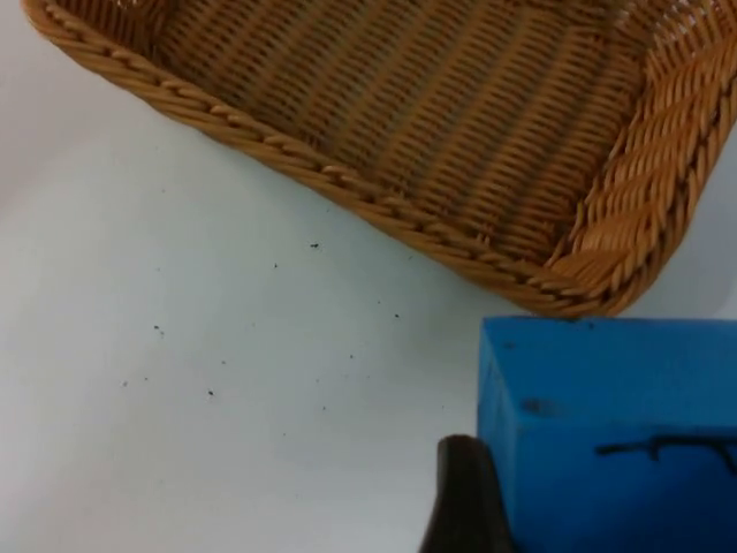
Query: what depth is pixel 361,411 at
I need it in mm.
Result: About 313 millimeters.
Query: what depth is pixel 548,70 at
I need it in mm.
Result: About 353 millimeters.
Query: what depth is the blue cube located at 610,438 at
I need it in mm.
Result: About 87 millimeters.
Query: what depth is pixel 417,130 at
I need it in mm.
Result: About 343 millimeters.
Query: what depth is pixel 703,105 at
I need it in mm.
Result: About 293 millimeters.
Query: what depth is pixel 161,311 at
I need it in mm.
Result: About 326 millimeters.
